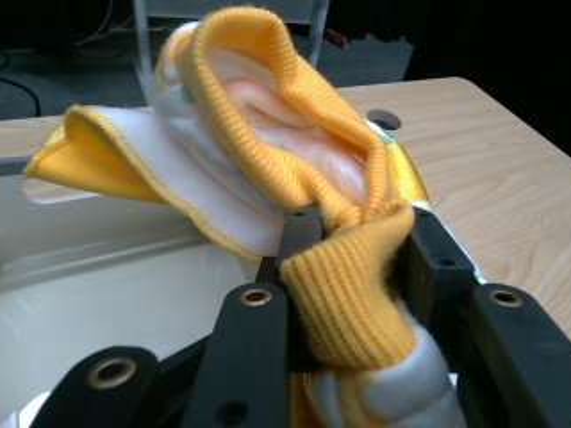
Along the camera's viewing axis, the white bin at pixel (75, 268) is 293mm out.
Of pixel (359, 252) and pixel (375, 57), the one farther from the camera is pixel (375, 57).
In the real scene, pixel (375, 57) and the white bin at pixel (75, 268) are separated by 2095mm, point to point.
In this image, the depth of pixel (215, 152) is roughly 125mm.
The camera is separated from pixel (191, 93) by 120mm.
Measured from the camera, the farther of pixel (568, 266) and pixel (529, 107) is pixel (529, 107).
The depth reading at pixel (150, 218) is 312mm.
